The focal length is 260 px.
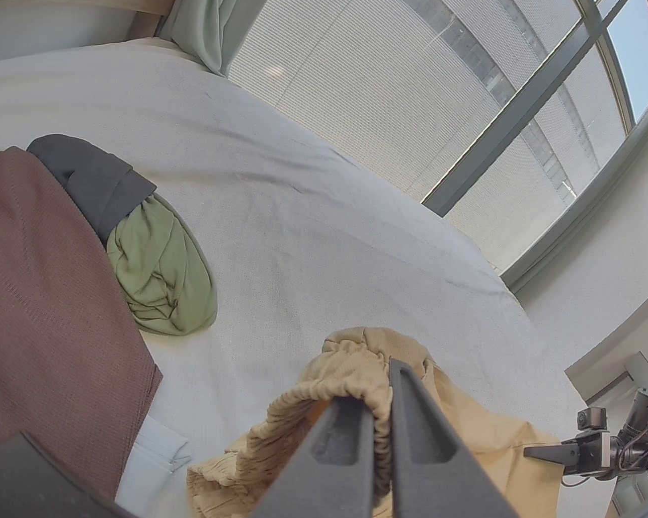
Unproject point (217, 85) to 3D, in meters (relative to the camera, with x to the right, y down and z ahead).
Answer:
(-0.375, -0.551, 0.738)

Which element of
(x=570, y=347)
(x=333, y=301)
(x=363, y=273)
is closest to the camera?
(x=333, y=301)

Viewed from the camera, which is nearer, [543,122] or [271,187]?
[271,187]

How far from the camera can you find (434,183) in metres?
1.413

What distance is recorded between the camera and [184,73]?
634 millimetres

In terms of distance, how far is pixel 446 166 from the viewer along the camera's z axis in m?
1.344

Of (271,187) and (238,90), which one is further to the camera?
(238,90)

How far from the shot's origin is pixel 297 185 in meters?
0.578

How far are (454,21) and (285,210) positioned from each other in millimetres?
1259

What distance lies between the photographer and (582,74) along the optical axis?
2.753 ft

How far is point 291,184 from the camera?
22.00 inches

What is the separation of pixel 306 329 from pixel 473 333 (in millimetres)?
456

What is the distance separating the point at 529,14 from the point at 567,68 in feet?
1.214

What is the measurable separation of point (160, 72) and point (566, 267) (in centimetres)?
249.3

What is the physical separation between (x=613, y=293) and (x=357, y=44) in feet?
7.274

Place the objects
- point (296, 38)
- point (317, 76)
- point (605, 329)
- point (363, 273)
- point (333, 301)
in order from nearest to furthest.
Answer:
point (333, 301)
point (363, 273)
point (296, 38)
point (317, 76)
point (605, 329)

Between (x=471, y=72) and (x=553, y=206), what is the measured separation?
1.259m

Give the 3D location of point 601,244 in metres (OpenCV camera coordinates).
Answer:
(1.983, -0.043, 1.229)

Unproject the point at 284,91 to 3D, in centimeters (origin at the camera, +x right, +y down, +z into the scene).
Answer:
(-20.1, -73.0, 102.5)

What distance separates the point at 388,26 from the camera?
85.5 centimetres

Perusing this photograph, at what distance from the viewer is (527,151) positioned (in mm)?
1190

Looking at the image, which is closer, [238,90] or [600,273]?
[238,90]

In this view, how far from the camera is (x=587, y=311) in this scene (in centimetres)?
124.7
